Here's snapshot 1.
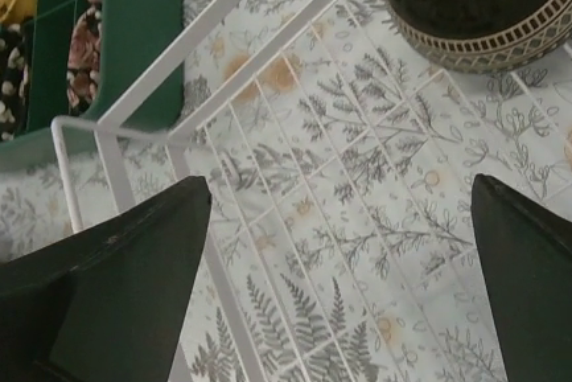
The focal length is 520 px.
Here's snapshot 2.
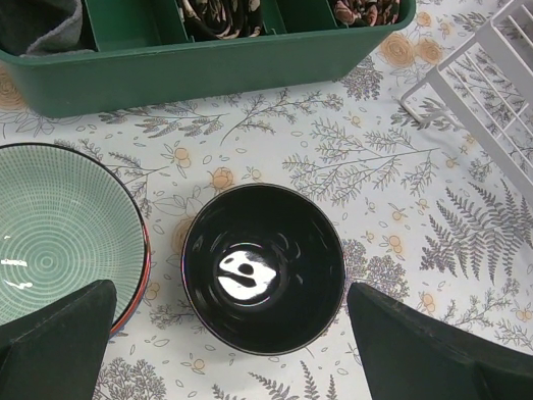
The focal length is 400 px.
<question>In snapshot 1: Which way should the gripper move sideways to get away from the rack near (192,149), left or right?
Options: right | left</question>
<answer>right</answer>
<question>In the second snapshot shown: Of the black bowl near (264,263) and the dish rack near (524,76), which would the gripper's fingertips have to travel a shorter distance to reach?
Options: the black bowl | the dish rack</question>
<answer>the black bowl</answer>
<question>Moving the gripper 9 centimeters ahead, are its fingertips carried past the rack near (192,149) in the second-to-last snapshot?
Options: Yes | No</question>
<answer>No</answer>
